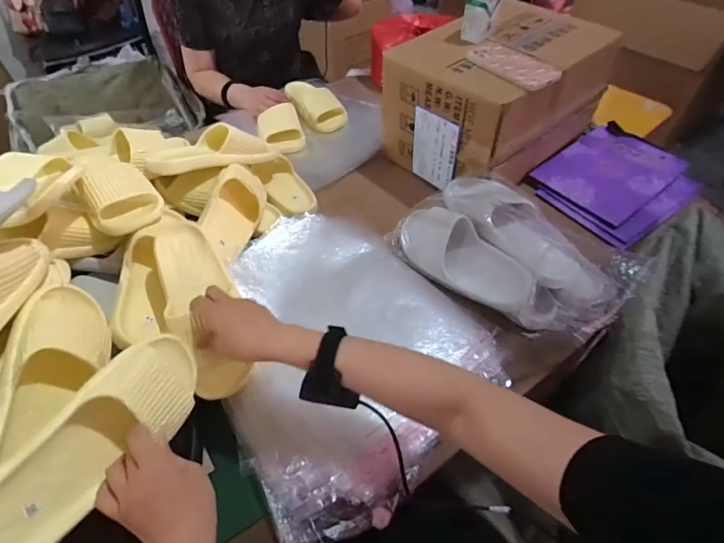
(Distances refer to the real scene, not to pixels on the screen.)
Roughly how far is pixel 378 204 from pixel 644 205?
487 mm

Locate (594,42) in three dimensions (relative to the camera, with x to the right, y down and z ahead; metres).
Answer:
(0.398, -0.392, 0.718)

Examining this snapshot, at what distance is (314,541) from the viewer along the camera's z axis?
48.1cm

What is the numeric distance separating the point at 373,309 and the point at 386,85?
446 millimetres

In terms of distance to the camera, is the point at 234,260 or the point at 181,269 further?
the point at 234,260

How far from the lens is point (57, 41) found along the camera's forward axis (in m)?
1.66

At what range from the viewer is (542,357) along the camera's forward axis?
0.65 metres

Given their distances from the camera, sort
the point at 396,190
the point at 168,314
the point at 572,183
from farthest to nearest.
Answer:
the point at 396,190
the point at 572,183
the point at 168,314

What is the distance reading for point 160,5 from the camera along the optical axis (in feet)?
3.62

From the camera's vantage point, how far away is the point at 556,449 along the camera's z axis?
342 millimetres

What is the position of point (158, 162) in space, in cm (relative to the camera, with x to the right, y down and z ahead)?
(-34.3, -18.5, 70.9)

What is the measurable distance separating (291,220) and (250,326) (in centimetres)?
33.0

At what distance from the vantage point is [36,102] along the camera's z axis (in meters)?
1.11

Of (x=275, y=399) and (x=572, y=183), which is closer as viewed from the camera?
(x=275, y=399)

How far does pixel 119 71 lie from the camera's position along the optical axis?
117.6cm

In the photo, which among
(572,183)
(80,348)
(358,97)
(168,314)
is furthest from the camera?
(358,97)

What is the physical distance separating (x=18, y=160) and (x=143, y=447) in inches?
17.98

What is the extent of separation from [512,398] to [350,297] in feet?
1.05

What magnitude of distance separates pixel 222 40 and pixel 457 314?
0.90m

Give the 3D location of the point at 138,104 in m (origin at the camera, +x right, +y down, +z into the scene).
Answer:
(-0.649, -0.484, 1.221)

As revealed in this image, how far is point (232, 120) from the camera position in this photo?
1047 millimetres

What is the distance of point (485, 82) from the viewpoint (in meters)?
0.68

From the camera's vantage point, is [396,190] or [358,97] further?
[358,97]
